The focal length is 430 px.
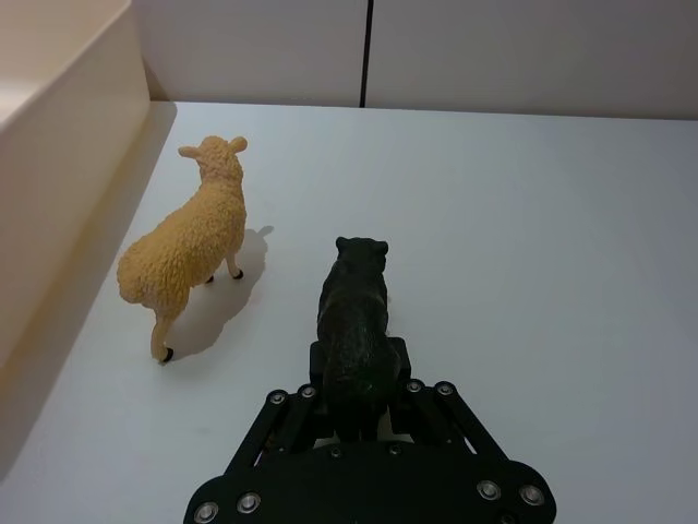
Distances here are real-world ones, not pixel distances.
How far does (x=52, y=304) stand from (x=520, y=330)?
0.228 meters

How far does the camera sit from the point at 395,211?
0.281 metres

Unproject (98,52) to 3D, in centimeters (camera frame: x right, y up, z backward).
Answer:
(-13.4, 11.3, -22.9)

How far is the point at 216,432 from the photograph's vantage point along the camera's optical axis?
166mm

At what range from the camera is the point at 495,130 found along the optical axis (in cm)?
35.9

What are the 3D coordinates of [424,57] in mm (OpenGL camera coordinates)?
(64, 171, -355)

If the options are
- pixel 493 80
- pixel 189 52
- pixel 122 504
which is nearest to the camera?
pixel 122 504

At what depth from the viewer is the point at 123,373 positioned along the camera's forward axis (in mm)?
181

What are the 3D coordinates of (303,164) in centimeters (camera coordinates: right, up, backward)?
(-3.1, 7.1, -30.9)

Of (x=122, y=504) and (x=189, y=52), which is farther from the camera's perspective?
(x=189, y=52)

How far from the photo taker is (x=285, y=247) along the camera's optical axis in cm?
24.9

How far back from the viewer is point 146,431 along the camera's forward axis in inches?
6.47

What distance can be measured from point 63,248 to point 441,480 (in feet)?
0.659

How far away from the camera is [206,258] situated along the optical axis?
17.3 cm

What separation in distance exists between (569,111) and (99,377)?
0.425 meters

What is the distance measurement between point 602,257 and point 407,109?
21.1 centimetres

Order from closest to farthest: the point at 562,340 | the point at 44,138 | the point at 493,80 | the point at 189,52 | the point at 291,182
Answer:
the point at 44,138 < the point at 562,340 < the point at 291,182 < the point at 189,52 < the point at 493,80

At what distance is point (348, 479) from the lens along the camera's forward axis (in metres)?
0.105

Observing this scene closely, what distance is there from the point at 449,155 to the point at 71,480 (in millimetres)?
299

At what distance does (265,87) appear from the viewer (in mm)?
365

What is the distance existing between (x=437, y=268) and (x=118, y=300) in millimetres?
169

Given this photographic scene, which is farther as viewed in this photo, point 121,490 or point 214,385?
point 214,385
